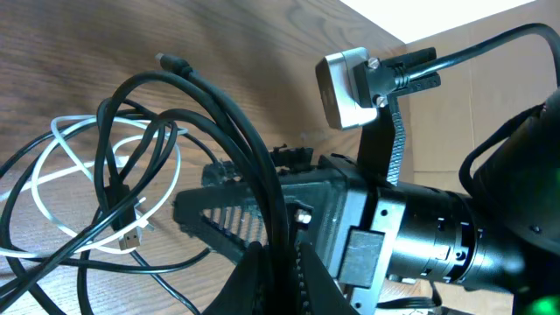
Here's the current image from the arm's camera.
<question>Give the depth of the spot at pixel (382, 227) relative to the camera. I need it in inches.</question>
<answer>5.0 inches</answer>
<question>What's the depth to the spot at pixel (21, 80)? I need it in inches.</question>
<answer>9.7 inches</answer>
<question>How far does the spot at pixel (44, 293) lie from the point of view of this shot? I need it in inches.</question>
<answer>9.6 inches</answer>
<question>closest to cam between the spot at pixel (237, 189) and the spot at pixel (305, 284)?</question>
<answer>the spot at pixel (305, 284)</answer>
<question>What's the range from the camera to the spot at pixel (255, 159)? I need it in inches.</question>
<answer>3.7 inches</answer>
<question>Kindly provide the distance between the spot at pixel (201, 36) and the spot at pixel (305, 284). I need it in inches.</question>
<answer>15.0 inches</answer>
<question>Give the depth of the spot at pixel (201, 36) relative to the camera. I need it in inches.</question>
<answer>14.8 inches</answer>
